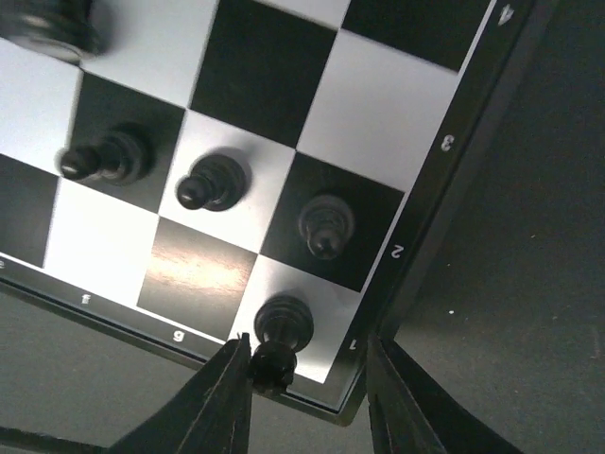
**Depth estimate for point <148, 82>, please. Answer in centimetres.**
9.9 cm

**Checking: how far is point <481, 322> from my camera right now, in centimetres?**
12.0 cm

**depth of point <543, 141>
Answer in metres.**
0.105 m

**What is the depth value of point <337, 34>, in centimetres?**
9.1 cm

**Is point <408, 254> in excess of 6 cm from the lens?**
Yes

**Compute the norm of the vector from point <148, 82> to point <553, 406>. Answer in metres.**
0.164 m

